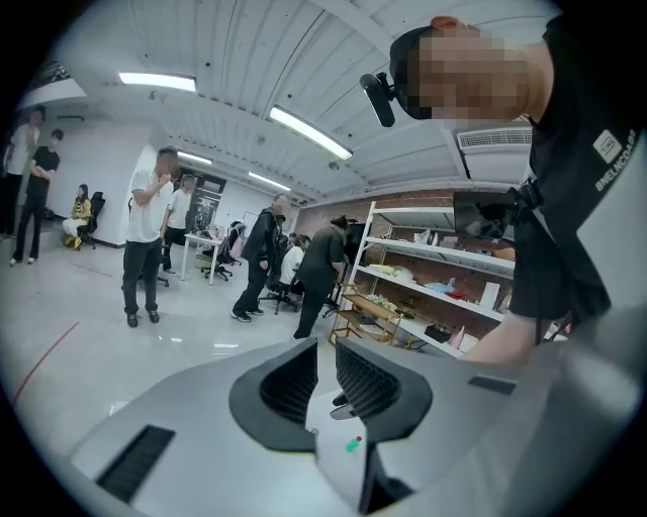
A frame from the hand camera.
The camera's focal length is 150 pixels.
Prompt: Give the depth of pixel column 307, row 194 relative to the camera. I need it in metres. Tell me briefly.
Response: It's roughly 4.48 m from the lens.

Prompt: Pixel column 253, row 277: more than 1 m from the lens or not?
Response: Yes.

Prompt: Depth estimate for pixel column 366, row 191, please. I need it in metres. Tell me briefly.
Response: It's about 3.11 m away.

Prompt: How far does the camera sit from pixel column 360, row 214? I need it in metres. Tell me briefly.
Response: That's 3.24 m.

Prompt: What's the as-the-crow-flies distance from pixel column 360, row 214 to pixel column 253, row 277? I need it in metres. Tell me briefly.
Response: Looks like 2.55 m.

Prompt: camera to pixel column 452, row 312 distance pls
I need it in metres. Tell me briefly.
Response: Looks like 1.52 m.

